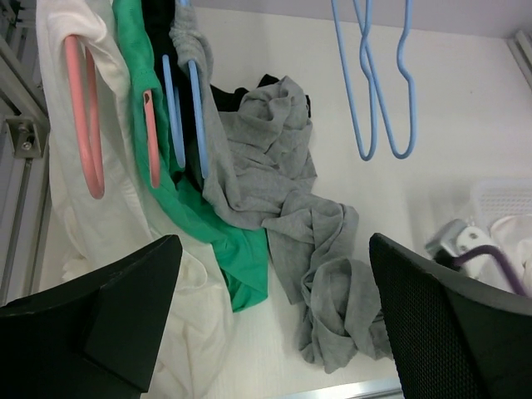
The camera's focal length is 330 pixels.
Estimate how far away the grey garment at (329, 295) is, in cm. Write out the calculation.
Physical size ≈ 23.7 cm
Edge pixels: (302, 192), (347, 363)
Apparent size = sqrt((347 - 302)^2 + (363 - 192)^2) = 177 px
Depth = focal length * physical size / apparent size = 330 * 23.7 / 177 = 44.2 cm
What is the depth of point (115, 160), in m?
0.202
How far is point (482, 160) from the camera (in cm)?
65.1
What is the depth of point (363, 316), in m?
0.420
